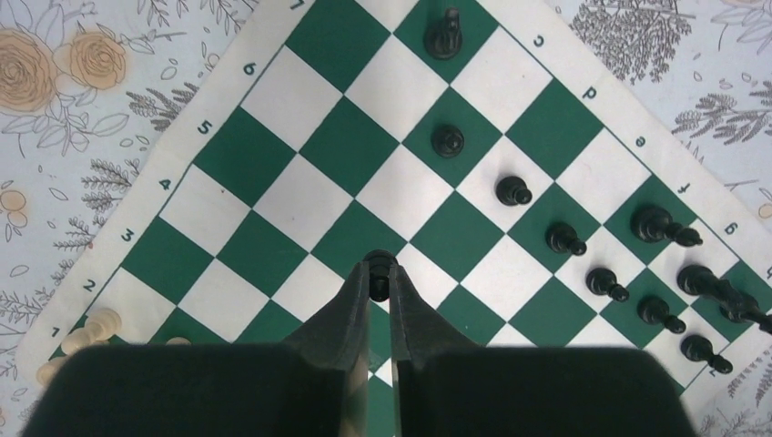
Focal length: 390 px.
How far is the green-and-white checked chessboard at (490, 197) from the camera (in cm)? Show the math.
Actual size ≈ 32.3 cm
Edges: (135, 182), (744, 209)
Size in the image = sqrt((744 - 135)^2 + (209 - 182)^2) = 610 px
Depth = focal length * actual size / size in the image = 390 * 32.3 / 610 = 20.7 cm
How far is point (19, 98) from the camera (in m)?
0.192
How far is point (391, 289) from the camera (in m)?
0.115
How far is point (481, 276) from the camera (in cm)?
21.5
